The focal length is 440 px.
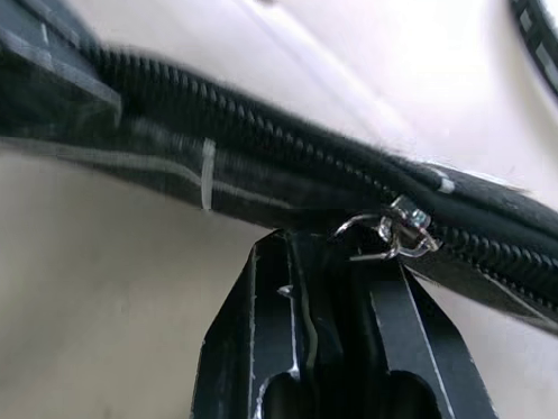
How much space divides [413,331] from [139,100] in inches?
2.10

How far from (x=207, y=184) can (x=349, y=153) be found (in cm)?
2.7

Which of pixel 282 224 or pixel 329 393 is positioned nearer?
pixel 329 393

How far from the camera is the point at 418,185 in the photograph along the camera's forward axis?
71 millimetres

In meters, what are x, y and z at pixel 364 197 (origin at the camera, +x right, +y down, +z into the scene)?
(0.014, -0.002, 0.072)

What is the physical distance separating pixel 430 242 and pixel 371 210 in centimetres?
1.1

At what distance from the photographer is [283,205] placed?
0.259 ft

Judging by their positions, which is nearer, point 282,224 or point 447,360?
point 447,360

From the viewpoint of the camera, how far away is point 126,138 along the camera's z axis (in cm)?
7.4

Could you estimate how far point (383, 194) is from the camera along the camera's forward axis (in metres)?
0.071

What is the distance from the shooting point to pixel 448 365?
2.36 inches

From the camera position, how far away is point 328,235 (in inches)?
2.98

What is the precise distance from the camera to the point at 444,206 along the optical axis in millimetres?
71

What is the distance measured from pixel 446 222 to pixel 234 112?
0.038 m

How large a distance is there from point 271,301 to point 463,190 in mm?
36

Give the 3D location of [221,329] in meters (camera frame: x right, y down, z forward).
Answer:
(-0.008, 0.017, 0.064)

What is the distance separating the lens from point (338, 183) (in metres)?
0.072

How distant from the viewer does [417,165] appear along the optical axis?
73 mm

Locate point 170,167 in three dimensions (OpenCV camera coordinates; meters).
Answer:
(-0.020, -0.007, 0.079)
